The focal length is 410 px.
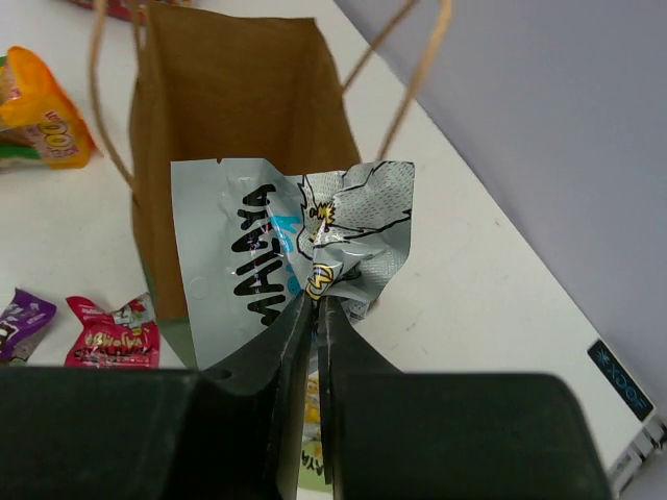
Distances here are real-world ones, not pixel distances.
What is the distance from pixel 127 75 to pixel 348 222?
1.742 ft

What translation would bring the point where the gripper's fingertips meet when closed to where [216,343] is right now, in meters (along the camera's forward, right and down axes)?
(0.020, -0.043, 0.020)

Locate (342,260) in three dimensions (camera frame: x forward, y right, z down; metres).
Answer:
(0.147, 0.003, 0.002)

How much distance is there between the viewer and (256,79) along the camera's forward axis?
319 mm

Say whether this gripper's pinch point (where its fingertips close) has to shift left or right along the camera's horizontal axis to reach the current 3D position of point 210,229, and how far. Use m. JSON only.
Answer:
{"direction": "left", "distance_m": 0.045}

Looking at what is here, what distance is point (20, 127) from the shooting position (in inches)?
15.74

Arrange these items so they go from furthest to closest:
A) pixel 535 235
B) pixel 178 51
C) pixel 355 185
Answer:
1. pixel 535 235
2. pixel 178 51
3. pixel 355 185

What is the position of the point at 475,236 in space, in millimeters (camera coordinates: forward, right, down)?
(570, 199, -27)

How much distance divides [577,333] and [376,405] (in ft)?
2.02

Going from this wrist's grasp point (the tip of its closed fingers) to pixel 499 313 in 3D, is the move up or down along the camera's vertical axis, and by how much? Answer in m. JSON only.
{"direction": "down", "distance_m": 0.058}

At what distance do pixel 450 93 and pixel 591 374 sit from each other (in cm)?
43.3

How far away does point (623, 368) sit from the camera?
1.804 ft

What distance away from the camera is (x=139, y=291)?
0.45 m

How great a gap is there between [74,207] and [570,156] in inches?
23.01

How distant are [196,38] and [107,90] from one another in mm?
324

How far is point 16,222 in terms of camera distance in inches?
17.42

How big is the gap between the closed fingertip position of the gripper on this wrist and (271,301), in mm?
27

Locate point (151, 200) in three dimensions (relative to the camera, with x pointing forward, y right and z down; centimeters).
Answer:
(22.5, -10.1, -3.1)

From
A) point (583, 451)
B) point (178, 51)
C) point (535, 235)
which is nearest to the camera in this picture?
point (583, 451)

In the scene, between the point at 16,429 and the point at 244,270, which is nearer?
the point at 16,429

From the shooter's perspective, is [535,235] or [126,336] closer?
[126,336]

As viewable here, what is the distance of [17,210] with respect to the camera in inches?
17.60

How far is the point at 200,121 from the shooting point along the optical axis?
0.36 m

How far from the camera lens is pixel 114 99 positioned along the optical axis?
52.3cm

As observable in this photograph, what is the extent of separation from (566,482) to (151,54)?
0.30m

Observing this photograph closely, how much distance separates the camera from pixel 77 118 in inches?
16.96

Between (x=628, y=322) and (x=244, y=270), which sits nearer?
(x=244, y=270)
